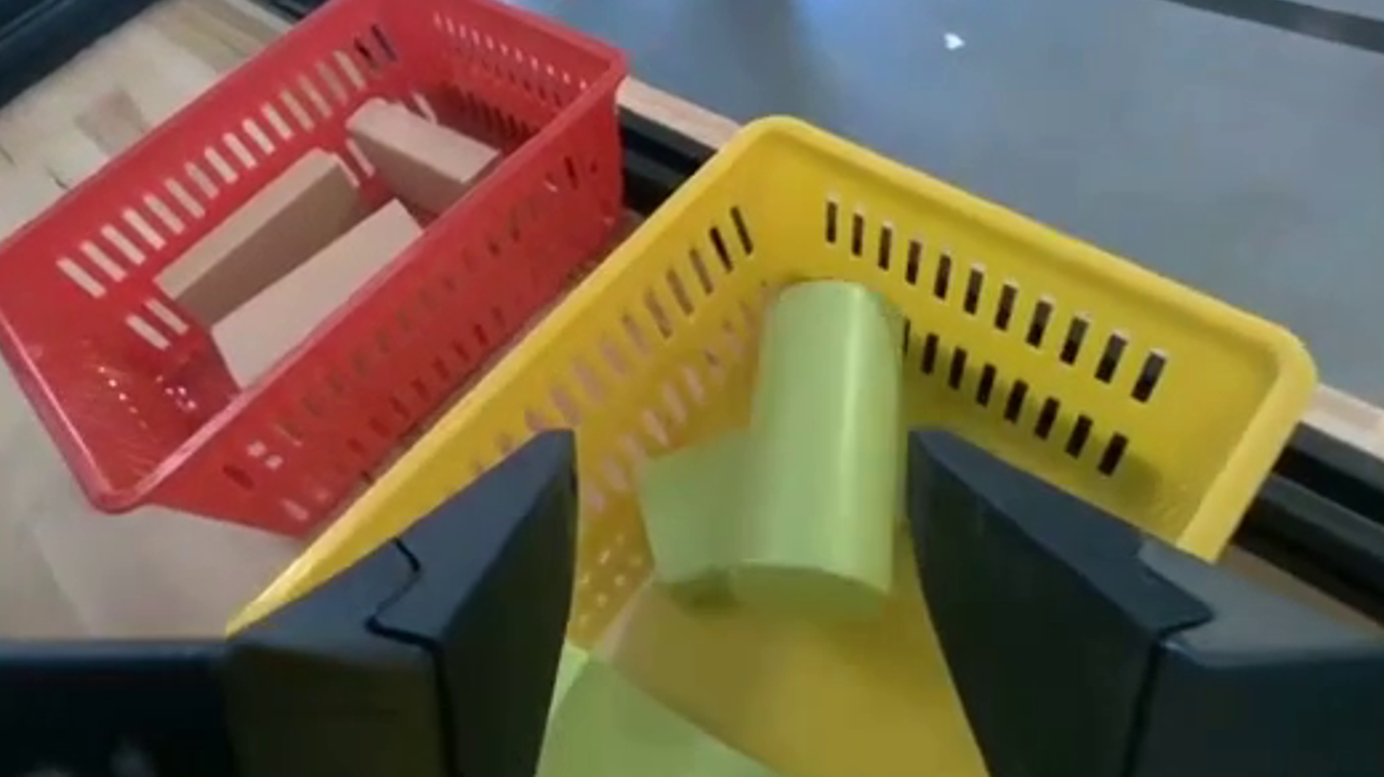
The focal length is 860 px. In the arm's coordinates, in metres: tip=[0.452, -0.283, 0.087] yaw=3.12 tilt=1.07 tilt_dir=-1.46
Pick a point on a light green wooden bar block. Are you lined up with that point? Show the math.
Light green wooden bar block: pixel (789, 474)
Where the gripper would land if it went straight down: (823, 673)
Offset right in the image ≈ 0.000 m
Offset up in the image ≈ 0.029 m
Image right, in the arm's axes = (cos(yaw), sin(yaw)) = (cos(3.12), sin(3.12)) = (-1.000, 0.022)
Image up, in the arm's axes = (-sin(yaw), cos(yaw)) = (-0.022, -1.000)
Move = offset right × image right + offset up × image up = 0.000 × (-1.000, 0.022) + 0.029 × (-0.022, -1.000) = (-0.001, -0.029) m
Goal = tip + move = (0.452, -0.283) + (-0.001, -0.029) = (0.451, -0.312) m
Distance to move = √((-0.001)² + (-0.029)²) = 0.029 m
Lined up (within 0.02 m)? 0.029 ≥ 0.02, so no
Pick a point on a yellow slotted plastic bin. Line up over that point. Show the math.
Yellow slotted plastic bin: pixel (1132, 368)
Where the gripper would land if it went straight down: (823, 673)
Offset right in the image ≈ 0.064 m
Offset up in the image ≈ 0.036 m
Image right, in the arm's axes = (cos(yaw), sin(yaw)) = (cos(3.12), sin(3.12)) = (-1.000, 0.022)
Image up, in the arm's axes = (-sin(yaw), cos(yaw)) = (-0.022, -1.000)
Move = offset right × image right + offset up × image up = 0.064 × (-1.000, 0.022) + 0.036 × (-0.022, -1.000) = (-0.065, -0.035) m
Goal = tip + move = (0.452, -0.283) + (-0.065, -0.035) = (0.387, -0.318) m
Distance to move = √((-0.065)² + (-0.035)²) = 0.074 m
Lined up already (within 0.02 m)? 0.074 ≥ 0.02, so no
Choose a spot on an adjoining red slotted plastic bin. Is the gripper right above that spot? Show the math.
Adjoining red slotted plastic bin: pixel (224, 341)
Where the gripper would land if it went straight down: (823, 673)
Offset right in the image ≈ -0.141 m
Offset up in the image ≈ 0.083 m
Image right, in the arm's axes = (cos(yaw), sin(yaw)) = (cos(3.12), sin(3.12)) = (-1.000, 0.022)
Image up, in the arm's axes = (-sin(yaw), cos(yaw)) = (-0.022, -1.000)
Move = offset right × image right + offset up × image up = -0.141 × (-1.000, 0.022) + 0.083 × (-0.022, -1.000) = (0.139, -0.086) m
Goal = tip + move = (0.452, -0.283) + (0.139, -0.086) = (0.591, -0.369) m
Distance to move = √(0.139² + (-0.086)²) = 0.163 m
Lined up (within 0.02 m)? 0.163 ≥ 0.02, so no
